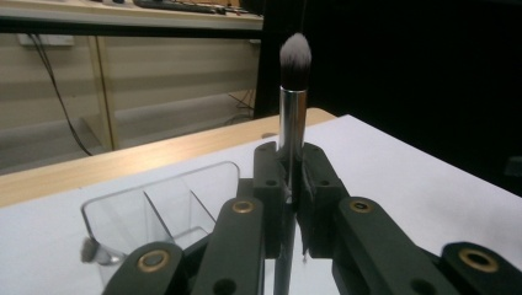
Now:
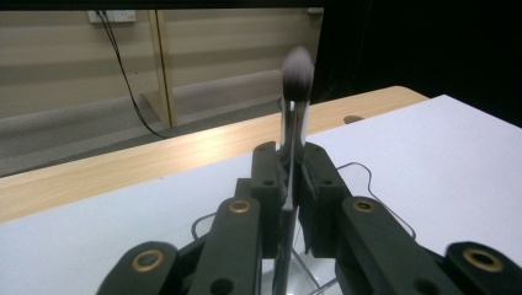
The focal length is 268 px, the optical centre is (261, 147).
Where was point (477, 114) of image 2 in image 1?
[371, 130]
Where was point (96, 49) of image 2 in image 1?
[27, 71]
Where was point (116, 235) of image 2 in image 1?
[25, 239]
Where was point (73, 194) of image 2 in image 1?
out of view
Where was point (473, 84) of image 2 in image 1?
[384, 106]
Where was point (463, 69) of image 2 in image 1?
[376, 94]
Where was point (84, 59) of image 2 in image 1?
[12, 81]
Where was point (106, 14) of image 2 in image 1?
[39, 37]
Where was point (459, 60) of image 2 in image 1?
[373, 87]
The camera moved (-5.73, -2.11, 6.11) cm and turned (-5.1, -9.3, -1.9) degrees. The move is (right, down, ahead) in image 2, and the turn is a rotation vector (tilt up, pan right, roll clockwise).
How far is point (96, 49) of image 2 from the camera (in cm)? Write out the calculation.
Same point in image 1: (27, 71)
Lens distortion: small
With the camera's turn undone = (27, 71) rotated by (5.1, 9.3, 1.9) degrees = (92, 48)
Parallax in x = 92 − 96 = -4 px, too small to triangulate
Depth ≈ 110.4 cm
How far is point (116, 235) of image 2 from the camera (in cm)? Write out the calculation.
Same point in image 1: (25, 239)
Lens distortion: small
With the camera's turn undone = (25, 239) rotated by (5.1, 9.3, 1.9) degrees = (95, 198)
Parallax in y = 198 − 235 = -37 px
Pixels from centre = 198 − 147 = 51 px
Depth = (focal length × move down − pixels from centre × move ahead) ÷ parallax = (268 × (-2.11) − 51 × 6.11) ÷ (-37) = (-565.48 − 311.61) ÷ (-37) = -877.09 ÷ (-37) = 23.7 cm
